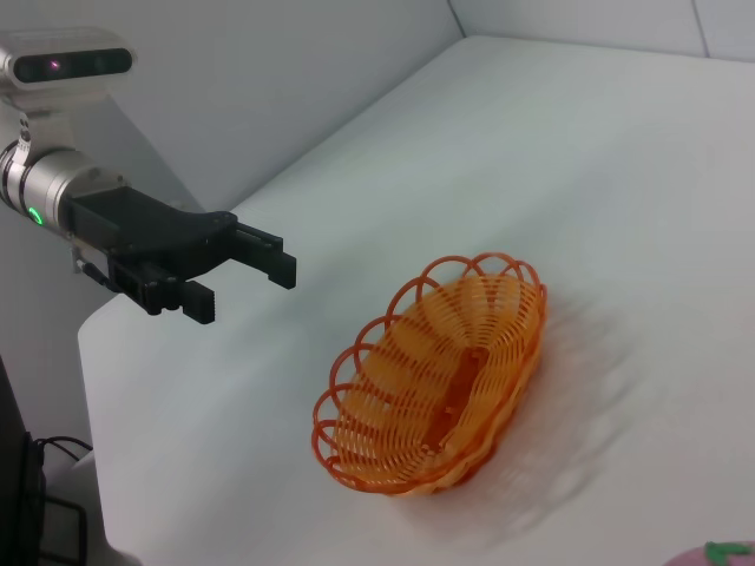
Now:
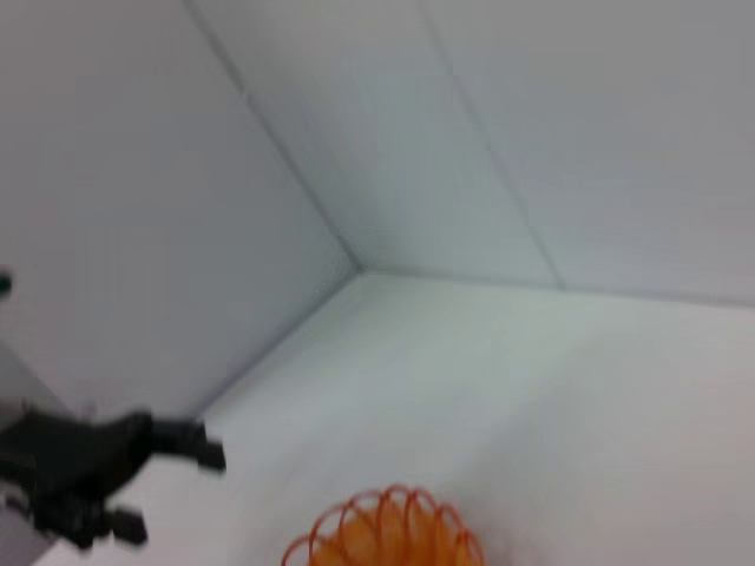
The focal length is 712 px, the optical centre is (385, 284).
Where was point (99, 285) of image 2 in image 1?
[182, 21]
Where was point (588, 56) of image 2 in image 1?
out of view
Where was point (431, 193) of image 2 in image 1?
out of view
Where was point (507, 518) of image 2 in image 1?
[600, 287]
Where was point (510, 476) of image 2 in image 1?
[607, 248]
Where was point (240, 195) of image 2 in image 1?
out of view
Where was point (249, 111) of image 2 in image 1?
out of view
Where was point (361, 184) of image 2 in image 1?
out of view
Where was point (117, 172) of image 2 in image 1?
out of view
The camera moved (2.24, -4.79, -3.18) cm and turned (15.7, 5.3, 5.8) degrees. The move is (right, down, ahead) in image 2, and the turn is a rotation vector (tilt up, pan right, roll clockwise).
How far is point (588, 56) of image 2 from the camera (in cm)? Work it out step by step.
Match in image 1: out of view, so can't triangulate
Estimated depth ≈ 53.6 cm
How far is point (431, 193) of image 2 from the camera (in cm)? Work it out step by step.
Match in image 1: out of view, so can't triangulate
Estimated depth ≈ 85.1 cm
